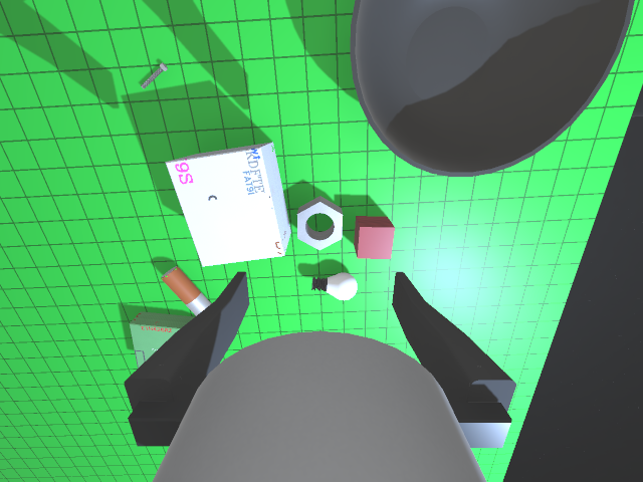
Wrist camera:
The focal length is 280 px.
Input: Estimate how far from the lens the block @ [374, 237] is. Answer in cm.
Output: 23.3 centimeters
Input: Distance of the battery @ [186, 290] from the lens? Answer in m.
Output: 0.269 meters
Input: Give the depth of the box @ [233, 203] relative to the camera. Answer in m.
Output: 0.197 meters
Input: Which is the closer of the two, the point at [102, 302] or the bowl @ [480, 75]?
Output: the bowl @ [480, 75]
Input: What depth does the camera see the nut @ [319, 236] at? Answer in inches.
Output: 9.9 inches
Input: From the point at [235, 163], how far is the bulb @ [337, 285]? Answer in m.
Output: 0.139 meters
